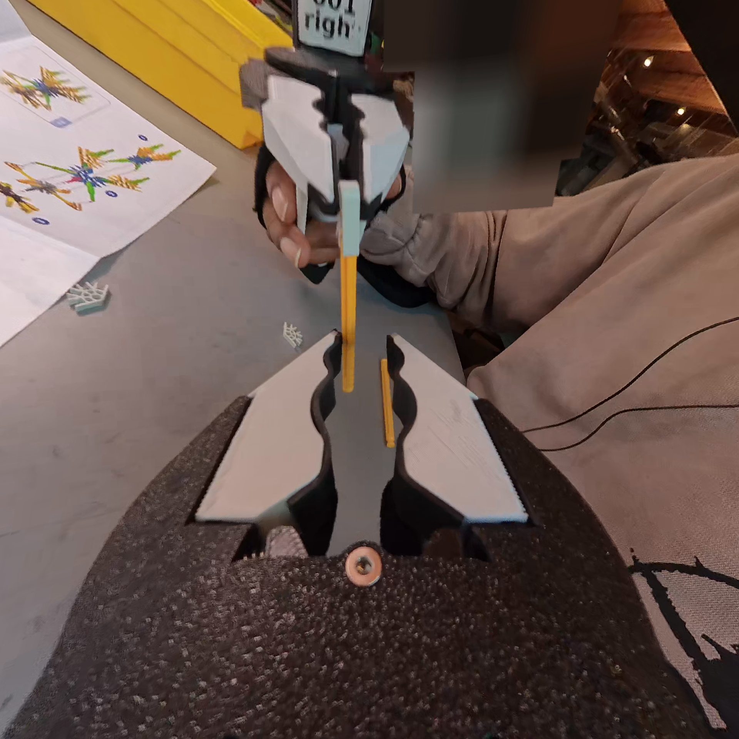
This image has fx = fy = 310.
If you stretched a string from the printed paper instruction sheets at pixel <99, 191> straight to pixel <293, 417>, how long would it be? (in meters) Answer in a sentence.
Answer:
The actual distance between the printed paper instruction sheets at pixel <99, 191> and pixel <293, 417> is close to 0.256 m.
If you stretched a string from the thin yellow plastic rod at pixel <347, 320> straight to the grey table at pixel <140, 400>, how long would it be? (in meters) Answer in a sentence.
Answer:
The actual distance between the thin yellow plastic rod at pixel <347, 320> and the grey table at pixel <140, 400> is close to 0.114 m.
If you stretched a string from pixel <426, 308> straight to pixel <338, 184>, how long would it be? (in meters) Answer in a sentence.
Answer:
The actual distance between pixel <426, 308> and pixel <338, 184> is close to 0.316 m.
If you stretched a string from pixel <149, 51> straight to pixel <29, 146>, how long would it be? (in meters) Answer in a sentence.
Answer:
The actual distance between pixel <149, 51> and pixel <29, 146> is close to 0.217 m.
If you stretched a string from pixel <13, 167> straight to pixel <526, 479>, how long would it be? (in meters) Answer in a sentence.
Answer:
The actual distance between pixel <13, 167> and pixel <526, 479> is close to 0.323 m.
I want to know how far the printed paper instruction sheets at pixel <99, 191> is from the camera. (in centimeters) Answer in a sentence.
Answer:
The printed paper instruction sheets at pixel <99, 191> has a depth from the camera of 21.9 cm.
